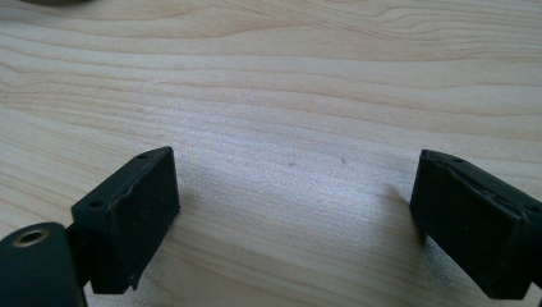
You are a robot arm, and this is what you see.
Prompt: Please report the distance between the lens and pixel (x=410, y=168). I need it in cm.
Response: About 10.7 centimeters

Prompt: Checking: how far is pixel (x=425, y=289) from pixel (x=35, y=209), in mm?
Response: About 137 millimeters

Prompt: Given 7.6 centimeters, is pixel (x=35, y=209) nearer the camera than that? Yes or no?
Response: No

